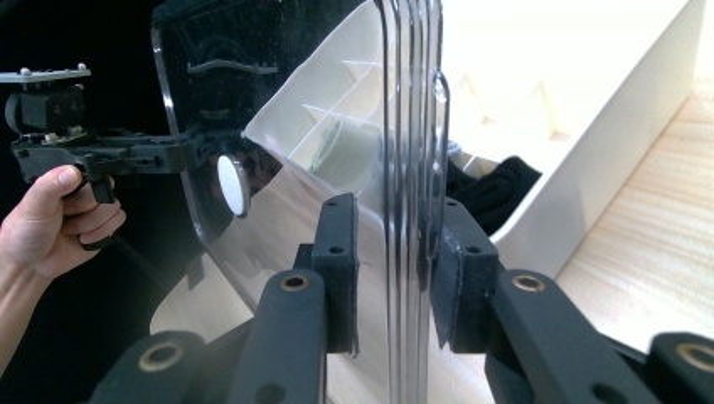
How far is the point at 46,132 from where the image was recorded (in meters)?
0.305

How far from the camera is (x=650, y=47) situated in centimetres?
15.2

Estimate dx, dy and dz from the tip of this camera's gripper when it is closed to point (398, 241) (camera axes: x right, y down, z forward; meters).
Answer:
(0.001, 0.003, -0.030)

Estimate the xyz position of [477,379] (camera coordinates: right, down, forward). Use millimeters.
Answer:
(61, 90, 182)

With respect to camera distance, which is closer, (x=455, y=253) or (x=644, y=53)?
(x=455, y=253)

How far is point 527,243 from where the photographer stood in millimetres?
151

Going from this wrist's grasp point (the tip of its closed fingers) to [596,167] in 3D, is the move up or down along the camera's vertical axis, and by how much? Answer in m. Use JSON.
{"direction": "up", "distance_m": 0.022}

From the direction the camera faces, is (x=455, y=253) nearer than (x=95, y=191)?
Yes

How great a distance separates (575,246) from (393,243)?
0.150 meters

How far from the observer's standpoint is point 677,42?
6.58 inches

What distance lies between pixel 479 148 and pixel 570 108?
2.68 inches

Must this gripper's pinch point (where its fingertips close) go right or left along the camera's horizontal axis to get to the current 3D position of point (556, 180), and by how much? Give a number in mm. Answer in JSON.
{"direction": "right", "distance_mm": 71}

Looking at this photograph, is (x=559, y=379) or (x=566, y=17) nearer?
(x=559, y=379)

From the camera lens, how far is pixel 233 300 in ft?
1.088

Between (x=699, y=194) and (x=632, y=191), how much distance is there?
26 mm

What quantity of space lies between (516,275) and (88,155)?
0.332 meters

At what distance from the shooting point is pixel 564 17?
0.240 metres

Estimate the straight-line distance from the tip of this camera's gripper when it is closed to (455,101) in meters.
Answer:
0.178

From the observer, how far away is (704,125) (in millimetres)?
195

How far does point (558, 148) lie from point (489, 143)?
4.8 cm

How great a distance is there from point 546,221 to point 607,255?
5.8 cm

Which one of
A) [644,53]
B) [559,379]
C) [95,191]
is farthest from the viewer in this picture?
[95,191]

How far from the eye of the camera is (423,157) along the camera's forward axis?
77 mm

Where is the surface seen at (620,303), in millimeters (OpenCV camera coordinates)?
(122, 48, 168)

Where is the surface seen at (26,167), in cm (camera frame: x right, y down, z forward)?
(-26.9, -2.7, 29.5)

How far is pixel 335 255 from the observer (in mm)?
76

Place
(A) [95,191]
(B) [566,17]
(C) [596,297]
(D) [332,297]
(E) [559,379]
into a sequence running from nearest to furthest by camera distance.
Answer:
(E) [559,379]
(D) [332,297]
(C) [596,297]
(B) [566,17]
(A) [95,191]
